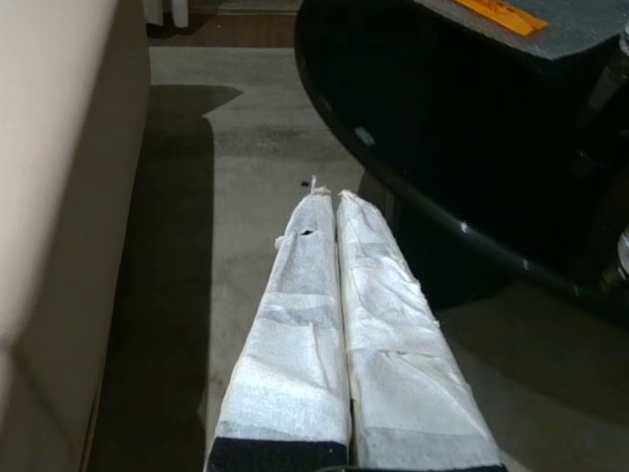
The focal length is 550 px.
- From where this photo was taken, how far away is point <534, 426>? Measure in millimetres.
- Depth: 803 mm.
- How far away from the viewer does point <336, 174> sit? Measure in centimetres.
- 115.5 cm from the camera.
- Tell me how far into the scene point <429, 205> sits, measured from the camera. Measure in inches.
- About 18.6 in from the camera.
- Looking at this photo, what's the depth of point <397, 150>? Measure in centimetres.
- 52.6 cm.
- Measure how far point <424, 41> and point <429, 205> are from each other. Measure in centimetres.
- Around 31.6 cm, point to point.
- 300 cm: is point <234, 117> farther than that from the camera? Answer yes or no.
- no
